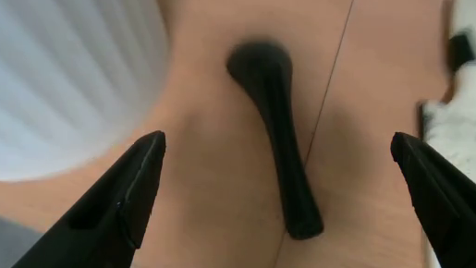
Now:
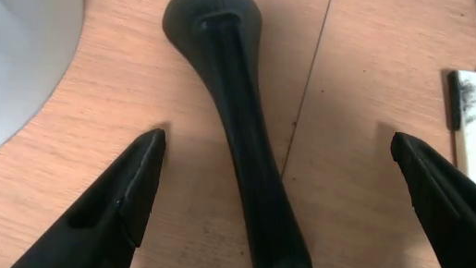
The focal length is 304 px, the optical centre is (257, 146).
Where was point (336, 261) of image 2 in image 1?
[340, 226]
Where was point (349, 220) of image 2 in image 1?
[349, 199]
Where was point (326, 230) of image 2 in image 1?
[333, 205]
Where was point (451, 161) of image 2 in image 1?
hidden
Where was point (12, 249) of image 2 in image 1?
hidden
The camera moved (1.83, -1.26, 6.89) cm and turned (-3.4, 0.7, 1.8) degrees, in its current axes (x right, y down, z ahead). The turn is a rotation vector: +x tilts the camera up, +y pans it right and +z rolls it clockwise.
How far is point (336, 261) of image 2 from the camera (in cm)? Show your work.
Same point in image 1: (340, 226)
Lens distortion: small
With the camera's turn undone = (340, 226) rotated by (3.4, -0.7, -1.8) degrees = (337, 204)
Disparity in y = 204 - 261 = -57 px
Pixels from centre = 204 - 146 = 58 px
Depth = (focal length × move down - pixels from centre × move ahead) / disparity = (304 × (-1.26) - 58 × 6.89) / (-57) = (-383.04 - 399.62) / (-57) = -782.66 / (-57) = 13.7 cm
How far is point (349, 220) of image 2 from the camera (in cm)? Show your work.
Same point in image 1: (349, 199)
Lens distortion: small
With the camera's turn undone = (349, 199) rotated by (3.4, -0.7, -1.8) degrees = (346, 178)
Disparity in y = 178 - 220 = -42 px
Pixels from centre = 178 - 146 = 32 px
Depth = (focal length × move down - pixels from centre × move ahead) / disparity = (304 × (-1.26) - 32 × 6.89) / (-42) = (-383.04 - 220.48) / (-42) = -603.52 / (-42) = 14.4 cm
